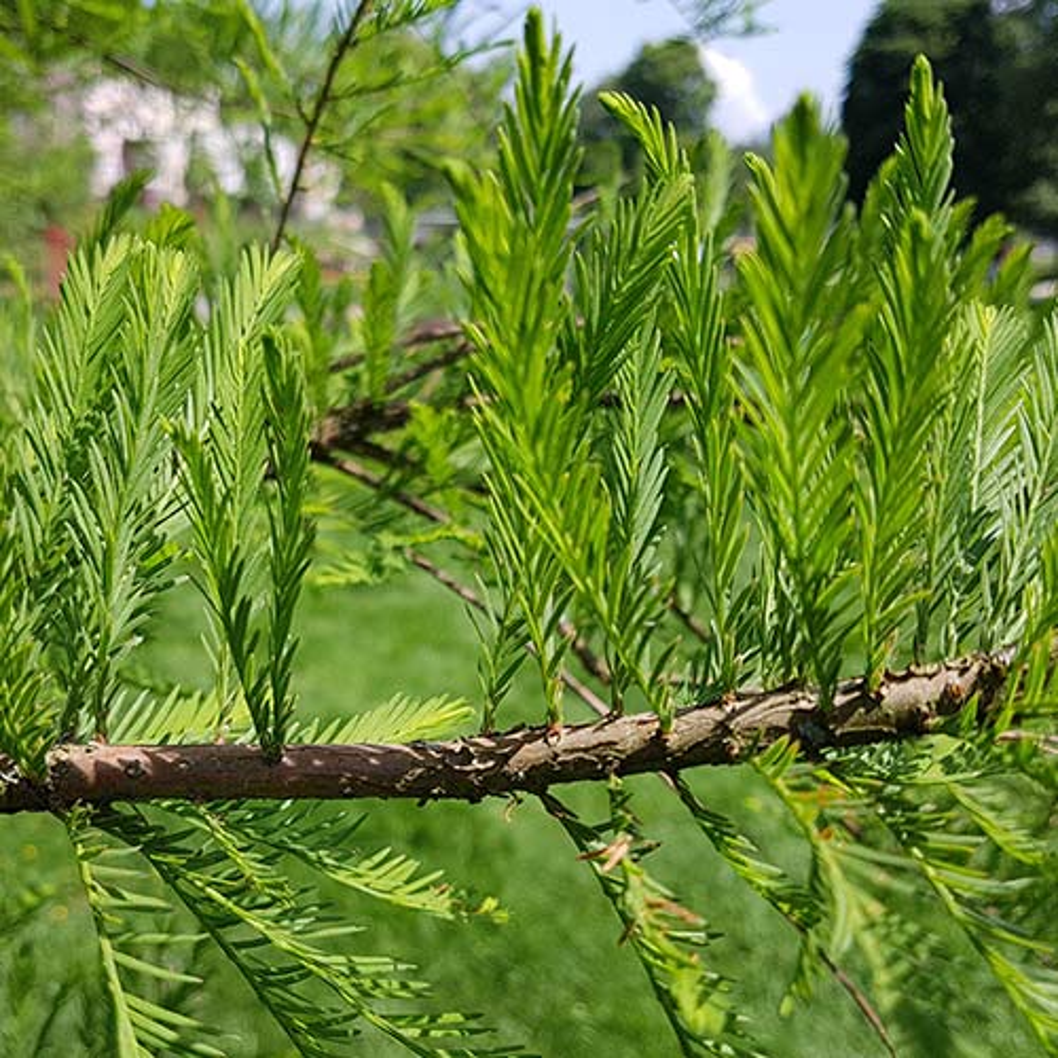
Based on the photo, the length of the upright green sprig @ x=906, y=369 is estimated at 9.2 centimetres.
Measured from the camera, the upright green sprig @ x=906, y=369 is 25.3 centimetres away.
